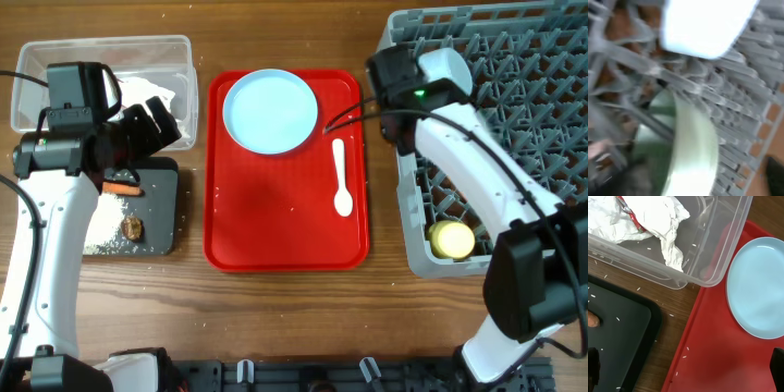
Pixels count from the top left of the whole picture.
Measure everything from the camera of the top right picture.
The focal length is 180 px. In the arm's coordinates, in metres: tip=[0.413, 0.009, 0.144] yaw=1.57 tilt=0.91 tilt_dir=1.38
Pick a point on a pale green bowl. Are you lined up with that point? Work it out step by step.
Pale green bowl: pixel (691, 149)
Going straight down, the gripper lands at: (595, 85)
Error right in the picture ≈ 0.020 m
Error up in the picture ≈ -0.030 m
Picture right, in the arm's axes = (cos(yaw), sin(yaw)) = (cos(1.57), sin(1.57)) = (0.001, 1.000)
Picture up, in the arm's axes = (-sin(yaw), cos(yaw)) = (-1.000, 0.001)
Move = error right × picture right + error up × picture up = 0.020 × (0.001, 1.000) + (-0.030) × (-1.000, 0.001) = (0.030, 0.020) m
Goal = tip + move = (0.413, 0.009) + (0.030, 0.020) = (0.443, 0.029) m
Distance to move = √(0.030² + 0.020²) = 0.036 m
Lined up (within 0.02 m)? 0.036 ≥ 0.02, so no
